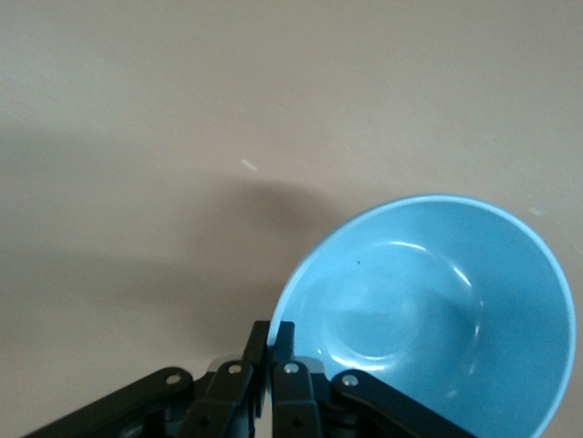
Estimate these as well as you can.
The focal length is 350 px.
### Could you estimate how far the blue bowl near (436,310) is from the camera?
Estimated at 18.6 cm.

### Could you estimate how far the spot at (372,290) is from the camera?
Estimated at 18.3 cm.

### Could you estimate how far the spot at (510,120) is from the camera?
Estimated at 26.9 cm.

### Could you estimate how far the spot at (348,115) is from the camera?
Estimated at 24.7 cm.

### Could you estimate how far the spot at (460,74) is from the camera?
Estimated at 25.5 cm.

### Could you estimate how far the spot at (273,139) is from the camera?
Estimated at 24.2 cm.

